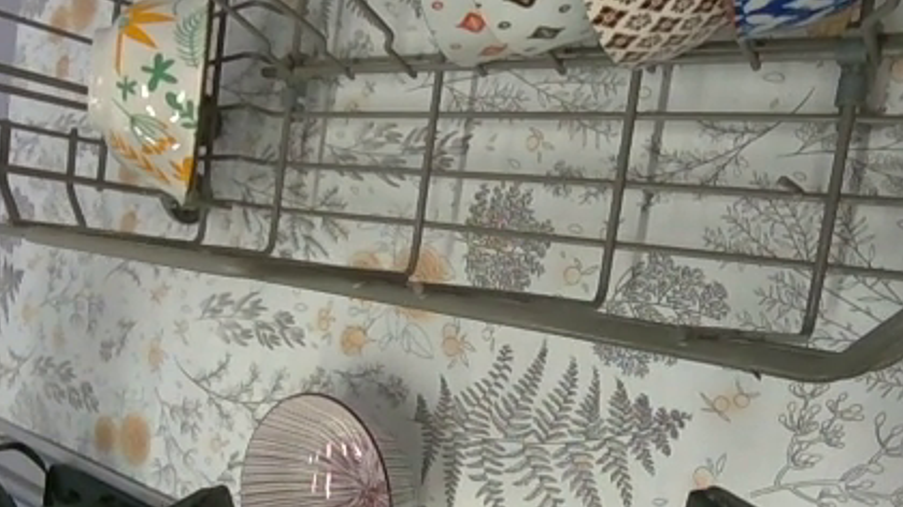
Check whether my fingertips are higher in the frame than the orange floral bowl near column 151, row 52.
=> no
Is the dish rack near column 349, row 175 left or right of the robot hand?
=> left
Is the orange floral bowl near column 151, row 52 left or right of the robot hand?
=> left
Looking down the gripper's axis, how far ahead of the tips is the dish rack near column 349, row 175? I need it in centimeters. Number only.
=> 32.4
